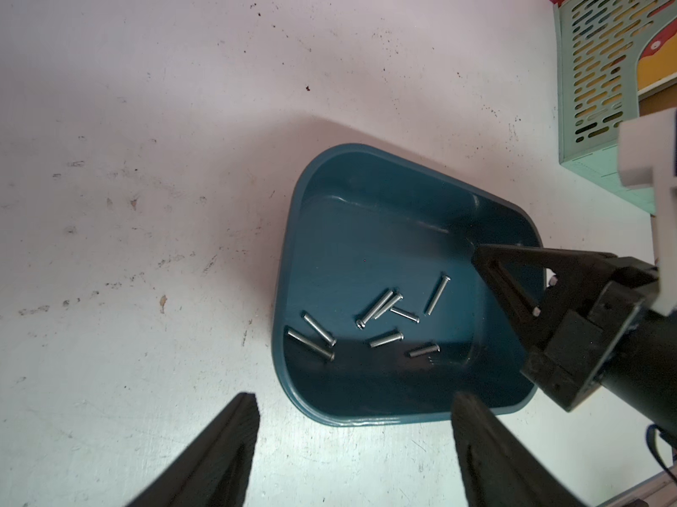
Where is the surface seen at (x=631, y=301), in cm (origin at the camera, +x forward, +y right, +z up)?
(13.2, 14.4, -2.2)

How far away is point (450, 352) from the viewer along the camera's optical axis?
11.05 inches

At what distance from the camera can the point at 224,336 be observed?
0.204 m

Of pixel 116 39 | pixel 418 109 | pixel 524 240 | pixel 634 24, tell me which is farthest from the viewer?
pixel 634 24

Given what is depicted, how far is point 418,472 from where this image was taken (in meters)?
0.259

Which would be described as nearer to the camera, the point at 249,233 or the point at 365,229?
the point at 249,233

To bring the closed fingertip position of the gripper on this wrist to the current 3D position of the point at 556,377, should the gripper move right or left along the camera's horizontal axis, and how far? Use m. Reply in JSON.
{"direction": "right", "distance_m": 0.118}

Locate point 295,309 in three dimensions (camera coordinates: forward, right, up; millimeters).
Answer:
(224, -32, -41)

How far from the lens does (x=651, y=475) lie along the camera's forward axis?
0.432 m

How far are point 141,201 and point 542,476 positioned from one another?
0.230 meters

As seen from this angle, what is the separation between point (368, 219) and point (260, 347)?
0.438 feet

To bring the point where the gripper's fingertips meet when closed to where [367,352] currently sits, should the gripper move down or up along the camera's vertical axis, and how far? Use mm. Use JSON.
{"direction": "down", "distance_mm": 31}

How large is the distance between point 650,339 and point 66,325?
316 millimetres

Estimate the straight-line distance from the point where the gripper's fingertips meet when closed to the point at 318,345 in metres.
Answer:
0.132

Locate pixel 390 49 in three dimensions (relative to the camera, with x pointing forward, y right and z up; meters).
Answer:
(0.288, 0.054, 0.198)

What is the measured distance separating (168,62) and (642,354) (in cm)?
33.1

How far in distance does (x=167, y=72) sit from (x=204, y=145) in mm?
52

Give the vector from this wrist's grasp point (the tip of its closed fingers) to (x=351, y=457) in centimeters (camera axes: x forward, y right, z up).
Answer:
(13.8, 0.6, -10.7)

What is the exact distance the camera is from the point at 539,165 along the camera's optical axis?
37.8 centimetres

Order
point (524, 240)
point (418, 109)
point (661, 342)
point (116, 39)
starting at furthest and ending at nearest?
1. point (418, 109)
2. point (524, 240)
3. point (116, 39)
4. point (661, 342)

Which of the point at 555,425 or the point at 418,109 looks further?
the point at 555,425

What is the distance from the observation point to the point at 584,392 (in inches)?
5.85

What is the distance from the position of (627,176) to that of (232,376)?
0.265 m

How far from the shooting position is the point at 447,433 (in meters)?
0.275

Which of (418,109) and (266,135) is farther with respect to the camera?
(418,109)

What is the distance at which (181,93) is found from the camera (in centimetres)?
20.6

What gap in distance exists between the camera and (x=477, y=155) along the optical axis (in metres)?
0.328
